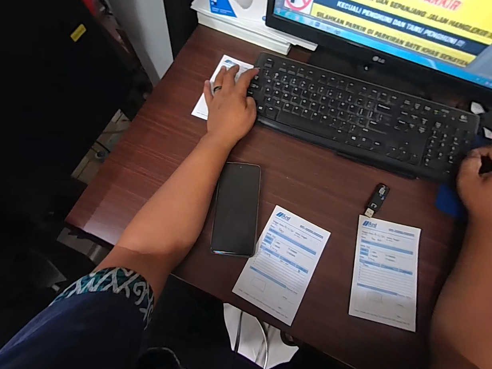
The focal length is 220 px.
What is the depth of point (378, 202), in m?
0.40
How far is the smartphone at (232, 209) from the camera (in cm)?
40.2
